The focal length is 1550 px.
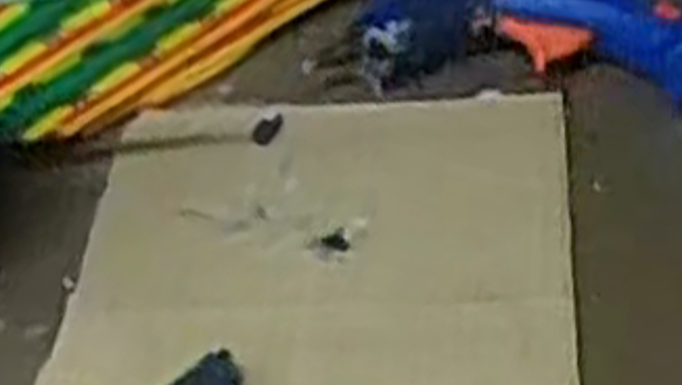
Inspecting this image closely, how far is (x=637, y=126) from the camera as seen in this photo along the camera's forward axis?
53.2cm

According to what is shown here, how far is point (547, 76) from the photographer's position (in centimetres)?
54.1

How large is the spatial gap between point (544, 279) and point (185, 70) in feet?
0.58

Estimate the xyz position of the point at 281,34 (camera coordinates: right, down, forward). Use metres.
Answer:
(-0.023, -0.060, 0.589)

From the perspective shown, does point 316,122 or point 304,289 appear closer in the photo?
point 304,289

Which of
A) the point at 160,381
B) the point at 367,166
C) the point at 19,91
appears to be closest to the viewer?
the point at 160,381

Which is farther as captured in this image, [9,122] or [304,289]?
[9,122]

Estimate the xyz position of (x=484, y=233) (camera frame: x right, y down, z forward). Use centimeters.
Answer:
(4.4, 1.3, 47.8)

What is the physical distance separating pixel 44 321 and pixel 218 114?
4.52 inches

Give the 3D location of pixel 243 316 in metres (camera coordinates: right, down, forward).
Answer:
(-0.029, 0.037, 0.461)

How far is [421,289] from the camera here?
464 millimetres

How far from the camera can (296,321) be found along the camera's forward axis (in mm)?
459

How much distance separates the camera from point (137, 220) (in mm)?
508

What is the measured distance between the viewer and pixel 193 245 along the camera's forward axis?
1.630 ft

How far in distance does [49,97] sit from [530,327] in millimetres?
214

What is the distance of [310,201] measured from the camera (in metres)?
0.51

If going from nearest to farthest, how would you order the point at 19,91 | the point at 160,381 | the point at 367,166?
the point at 160,381
the point at 367,166
the point at 19,91

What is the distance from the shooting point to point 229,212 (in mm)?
509

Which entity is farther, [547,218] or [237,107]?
[237,107]

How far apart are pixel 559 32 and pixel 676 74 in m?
0.04

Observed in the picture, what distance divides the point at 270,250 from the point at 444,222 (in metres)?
0.06

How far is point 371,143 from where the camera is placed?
1.727 ft

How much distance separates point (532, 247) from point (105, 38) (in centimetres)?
20.5
